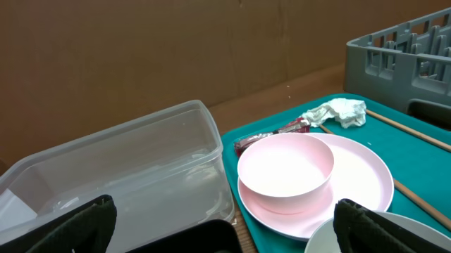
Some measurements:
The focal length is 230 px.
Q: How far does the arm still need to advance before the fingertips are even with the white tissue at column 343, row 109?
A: Along the gripper's pointing direction, the white tissue at column 343, row 109 lies ahead of the fingertips by 29.2 cm.
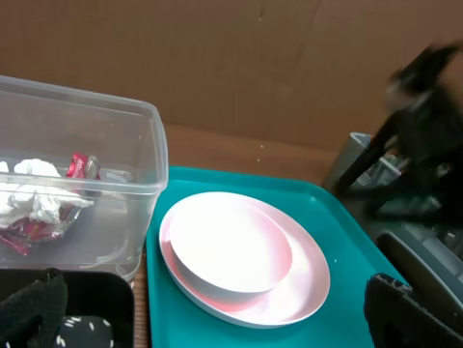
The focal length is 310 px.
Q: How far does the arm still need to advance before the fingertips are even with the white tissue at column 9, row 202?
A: Along the gripper's pointing direction, the white tissue at column 9, row 202 lies ahead of the fingertips by 11.6 cm.
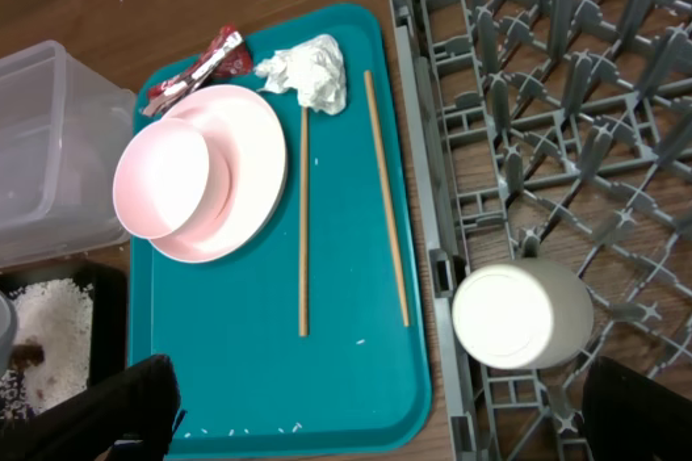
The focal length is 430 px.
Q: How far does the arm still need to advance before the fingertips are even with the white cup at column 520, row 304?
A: Along the gripper's pointing direction, the white cup at column 520, row 304 lies ahead of the fingertips by 11.8 cm.
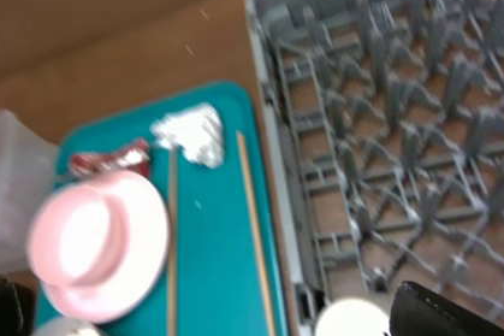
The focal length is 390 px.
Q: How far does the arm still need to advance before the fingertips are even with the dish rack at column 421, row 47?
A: Along the gripper's pointing direction, the dish rack at column 421, row 47 lies ahead of the fingertips by 36.5 cm.
